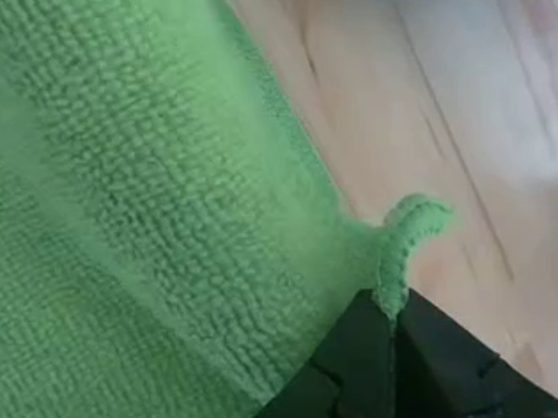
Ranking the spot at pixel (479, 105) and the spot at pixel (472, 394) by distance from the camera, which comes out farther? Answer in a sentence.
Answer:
The farther one is the spot at pixel (479, 105).
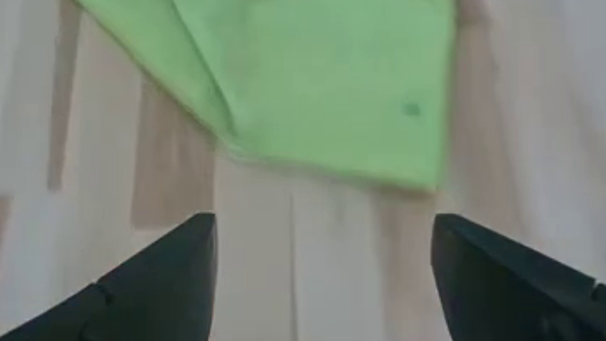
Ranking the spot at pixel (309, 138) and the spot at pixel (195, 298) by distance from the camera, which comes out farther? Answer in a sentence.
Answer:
The farther one is the spot at pixel (309, 138).
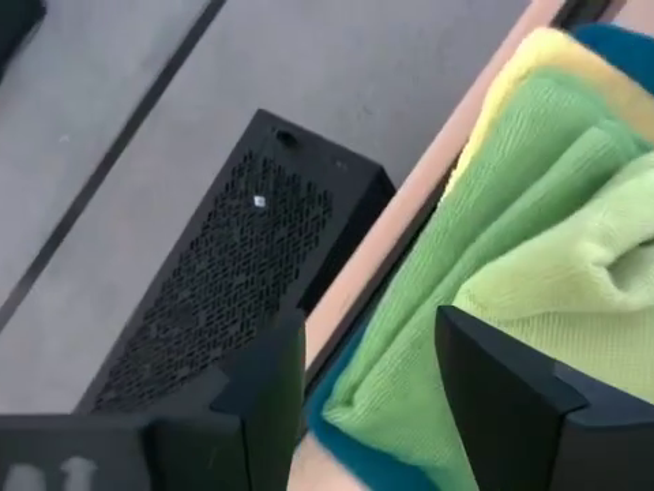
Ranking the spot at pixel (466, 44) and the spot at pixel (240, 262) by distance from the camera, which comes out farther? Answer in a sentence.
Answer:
The farther one is the spot at pixel (466, 44).
